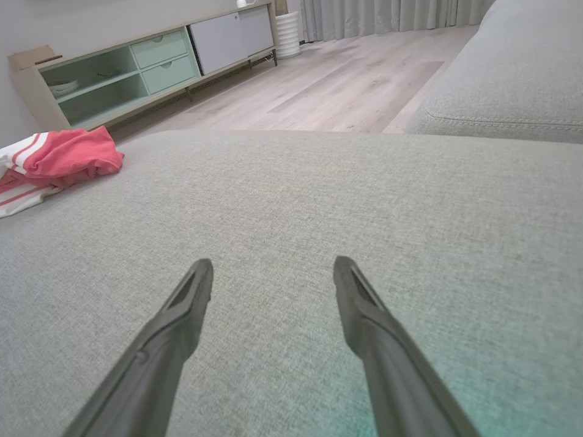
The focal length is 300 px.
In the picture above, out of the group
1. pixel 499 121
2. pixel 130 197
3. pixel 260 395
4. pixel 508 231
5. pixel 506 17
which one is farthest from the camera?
pixel 506 17

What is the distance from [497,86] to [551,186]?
12.19 inches

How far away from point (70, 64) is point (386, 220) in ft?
7.231

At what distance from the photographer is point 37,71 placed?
1406 millimetres

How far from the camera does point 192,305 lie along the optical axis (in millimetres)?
83

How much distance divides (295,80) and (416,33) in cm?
142.8

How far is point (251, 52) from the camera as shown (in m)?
2.529

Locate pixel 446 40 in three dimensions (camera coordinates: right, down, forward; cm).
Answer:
(115.4, -132.4, 240.3)

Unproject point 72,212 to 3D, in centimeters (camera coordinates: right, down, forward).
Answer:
(-21.3, -0.7, 27.8)

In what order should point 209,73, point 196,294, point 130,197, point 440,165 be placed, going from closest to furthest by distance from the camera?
point 196,294 < point 440,165 < point 130,197 < point 209,73

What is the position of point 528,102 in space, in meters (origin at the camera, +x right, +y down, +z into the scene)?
(0.285, -0.140, 0.387)

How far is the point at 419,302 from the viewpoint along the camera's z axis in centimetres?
12.9

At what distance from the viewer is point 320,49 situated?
3105mm

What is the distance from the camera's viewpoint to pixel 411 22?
9.941 feet

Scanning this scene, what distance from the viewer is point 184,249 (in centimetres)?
19.1

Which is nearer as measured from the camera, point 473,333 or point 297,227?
point 473,333

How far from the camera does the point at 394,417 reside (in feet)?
0.193

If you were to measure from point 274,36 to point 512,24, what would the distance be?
2408 millimetres

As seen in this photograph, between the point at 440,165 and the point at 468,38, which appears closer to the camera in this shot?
the point at 440,165

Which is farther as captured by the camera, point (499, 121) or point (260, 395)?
point (499, 121)

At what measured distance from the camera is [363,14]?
10.510 ft

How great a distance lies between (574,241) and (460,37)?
2866mm

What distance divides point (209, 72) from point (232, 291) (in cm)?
239.3
